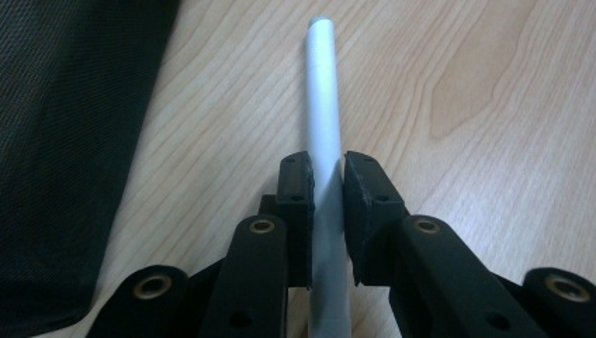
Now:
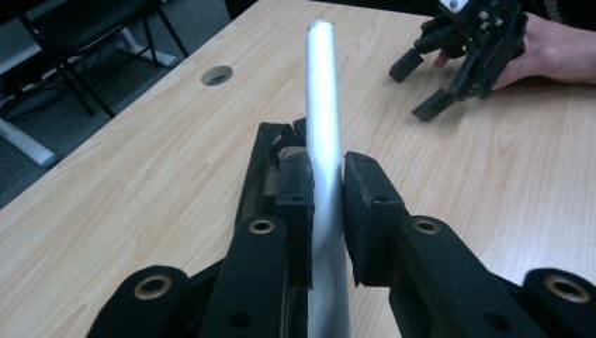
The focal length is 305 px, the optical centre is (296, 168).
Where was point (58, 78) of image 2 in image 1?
out of view
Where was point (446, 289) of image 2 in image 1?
on the gripper
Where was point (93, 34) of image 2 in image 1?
out of view
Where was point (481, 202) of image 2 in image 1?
[480, 35]
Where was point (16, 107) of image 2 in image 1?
out of view
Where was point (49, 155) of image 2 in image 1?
out of view
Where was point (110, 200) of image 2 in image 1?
out of view
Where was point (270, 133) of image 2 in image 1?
out of view
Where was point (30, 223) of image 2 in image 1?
out of view
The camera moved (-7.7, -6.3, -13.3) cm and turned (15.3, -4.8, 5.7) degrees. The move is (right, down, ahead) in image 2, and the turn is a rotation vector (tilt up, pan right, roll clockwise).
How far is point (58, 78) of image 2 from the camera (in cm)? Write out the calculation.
Same point in image 1: out of view, so can't triangulate
Depth by eye ≈ 172.9 cm
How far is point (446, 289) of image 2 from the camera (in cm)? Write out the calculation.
Same point in image 1: it moves with the camera, so can't triangulate
Depth by eye ≈ 5.4 cm
